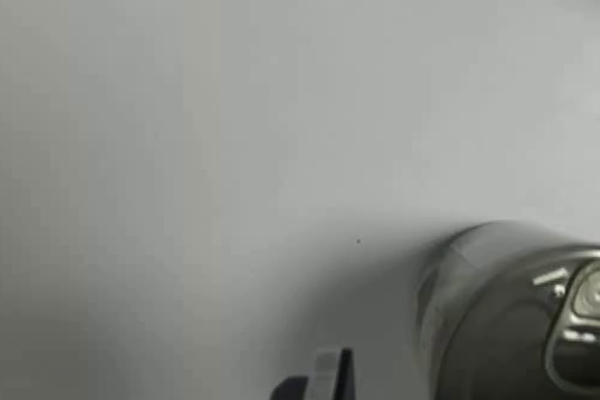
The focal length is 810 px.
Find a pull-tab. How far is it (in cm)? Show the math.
Position in the image: (587, 341)
Edges: (583, 391), (595, 262)
Size in pixels = sqrt((595 - 583)^2 + (391 - 262)^2) = 130 px
True size ≈ 2.4 cm
Depth = focal length * true size / size in pixels = 810 * 2.4 / 130 = 15.0 cm
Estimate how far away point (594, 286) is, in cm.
14.9
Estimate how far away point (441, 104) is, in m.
0.29
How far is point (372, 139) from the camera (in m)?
0.29
